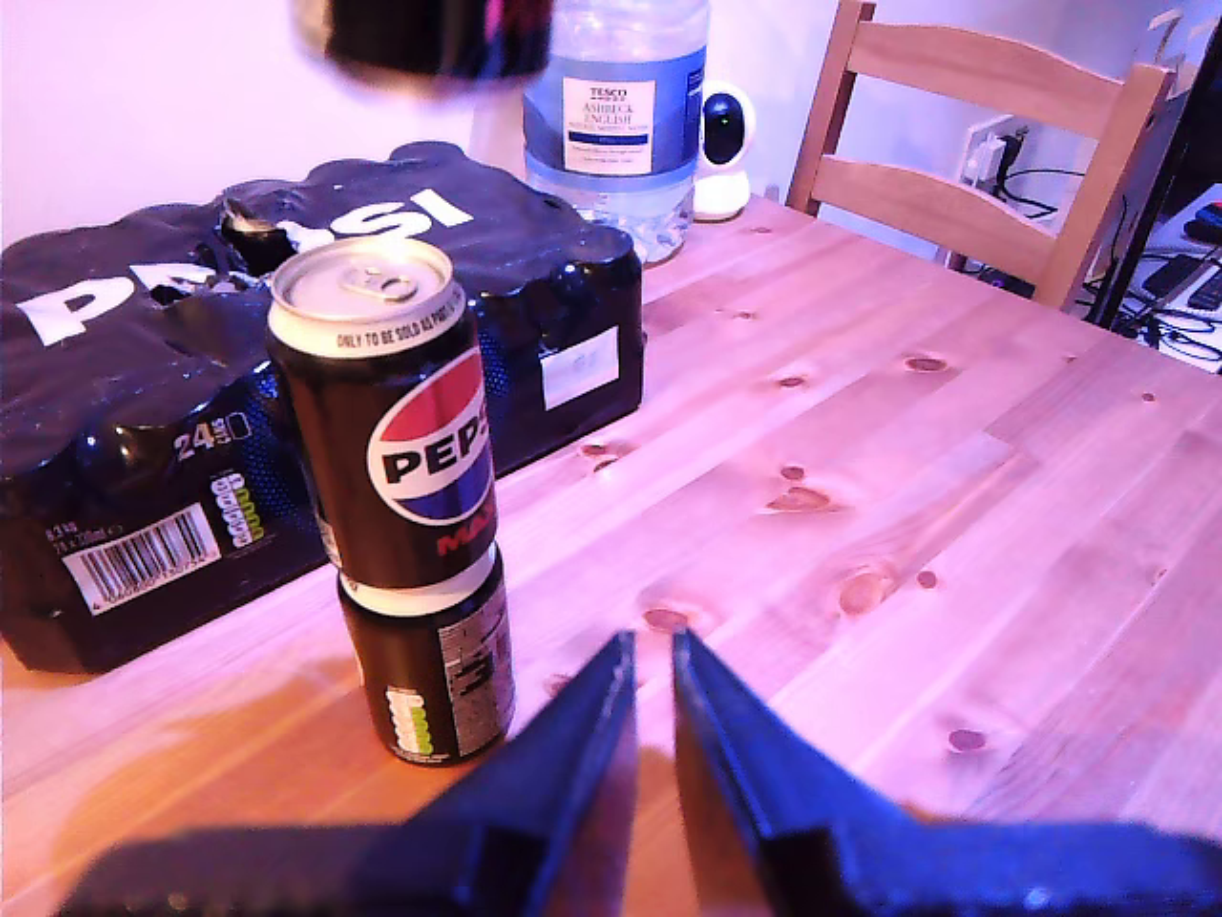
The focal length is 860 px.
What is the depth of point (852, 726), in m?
0.41
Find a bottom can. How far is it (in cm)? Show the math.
Pixel: (430, 644)
Edge pixels: (361, 674), (508, 647)
Span in pixels = sqrt((508 - 361)^2 + (674 - 647)^2) = 149 px
Physical span ≈ 5.9 cm
Distance = focal length * physical span / span in pixels = 860 * 5.9 / 149 = 34.1 cm
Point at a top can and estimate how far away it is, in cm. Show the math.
Pixel: (375, 295)
Edge pixels: (273, 298), (464, 298)
Span in pixels = 464 - 273 = 191 px
Physical span ≈ 5.6 cm
Distance = focal length * physical span / span in pixels = 860 * 5.6 / 191 = 25.2 cm
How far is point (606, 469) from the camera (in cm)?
55.6
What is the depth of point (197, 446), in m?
0.40
